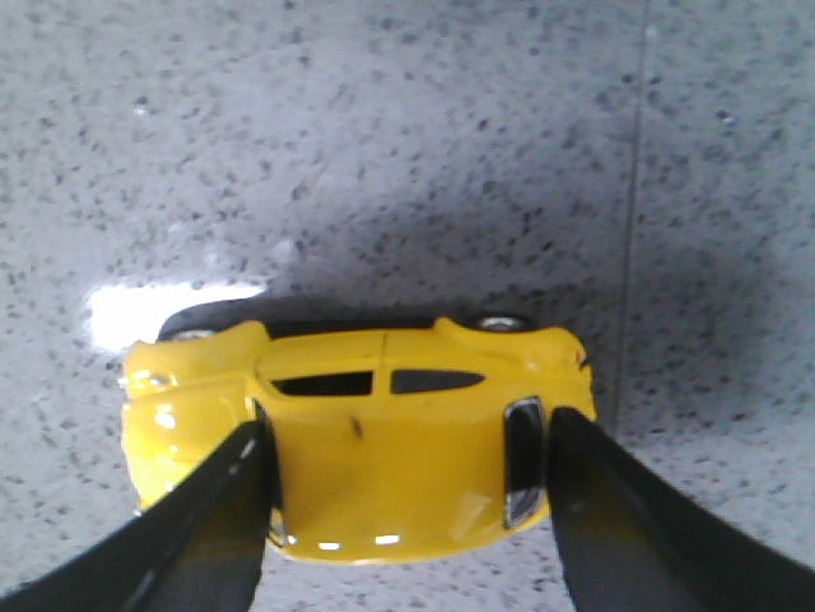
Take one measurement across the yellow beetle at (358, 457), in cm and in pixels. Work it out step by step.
Physical span ≈ 4.3 cm
Edges: (356, 329), (361, 563)
Span in the image = √((361 - 356)² + (563 - 329)²) = 234 px
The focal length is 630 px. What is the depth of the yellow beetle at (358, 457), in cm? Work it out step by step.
Depth = focal length · physical span / span in the image = 630 · 4.3 / 234 = 11.6 cm
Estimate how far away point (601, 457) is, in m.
0.093
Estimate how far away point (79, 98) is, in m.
0.138
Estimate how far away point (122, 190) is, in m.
0.142
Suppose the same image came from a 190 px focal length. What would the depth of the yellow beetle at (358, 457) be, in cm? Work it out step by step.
Depth = focal length · physical span / span in the image = 190 · 4.3 / 234 = 3.5 cm
